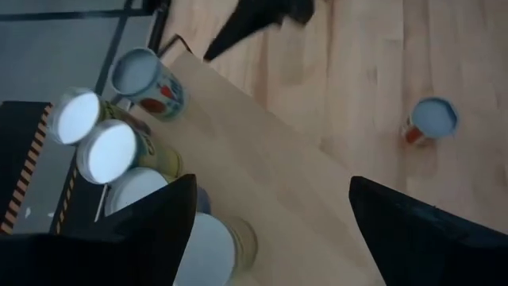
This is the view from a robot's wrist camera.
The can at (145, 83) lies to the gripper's left.
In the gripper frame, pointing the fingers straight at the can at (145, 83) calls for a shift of 14 cm to the left and 2 cm up.
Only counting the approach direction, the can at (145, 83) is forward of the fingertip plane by 20 cm.
